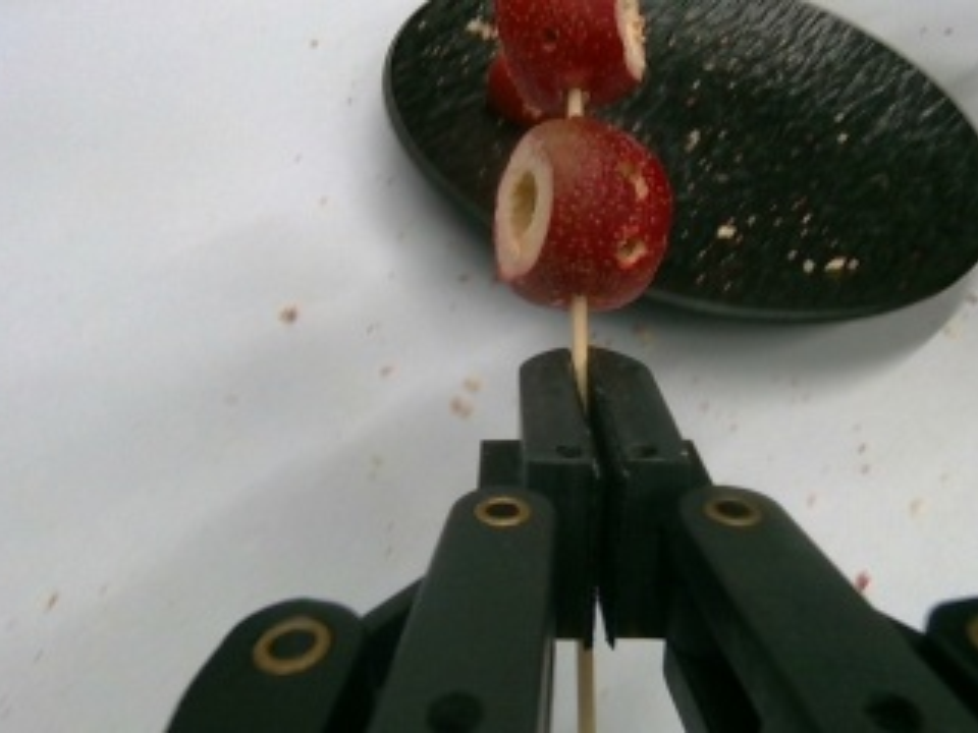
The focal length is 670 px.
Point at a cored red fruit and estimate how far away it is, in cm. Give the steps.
Position in the image: (585, 190)
Edge pixels: (564, 305), (601, 123)
Span in the image = sqrt((601 - 564)^2 + (305 - 123)^2) = 186 px
Actual span: about 2.4 cm
Depth = focal length * actual span / span in the image = 670 * 2.4 / 186 = 8.6 cm
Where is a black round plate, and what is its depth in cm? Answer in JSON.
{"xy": [823, 154], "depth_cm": 23.9}
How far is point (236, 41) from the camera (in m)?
0.260
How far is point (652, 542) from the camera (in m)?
0.075
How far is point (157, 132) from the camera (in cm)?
22.1
